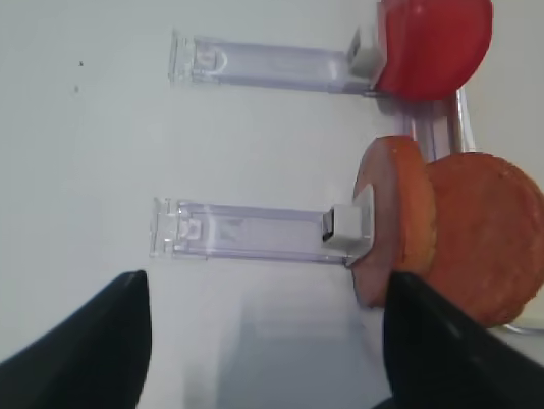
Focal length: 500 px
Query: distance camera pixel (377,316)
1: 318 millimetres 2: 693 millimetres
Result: 1
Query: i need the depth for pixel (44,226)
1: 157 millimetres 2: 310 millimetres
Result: 2
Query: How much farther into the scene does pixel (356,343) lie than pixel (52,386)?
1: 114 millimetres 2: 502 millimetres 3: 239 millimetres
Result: 3
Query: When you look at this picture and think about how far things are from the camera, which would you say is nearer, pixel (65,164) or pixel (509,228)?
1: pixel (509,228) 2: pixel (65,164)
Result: 1
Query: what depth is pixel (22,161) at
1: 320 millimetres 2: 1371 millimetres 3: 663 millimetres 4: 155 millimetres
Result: 1
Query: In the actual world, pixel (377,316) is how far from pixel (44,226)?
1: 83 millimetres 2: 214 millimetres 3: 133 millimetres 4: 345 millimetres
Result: 2
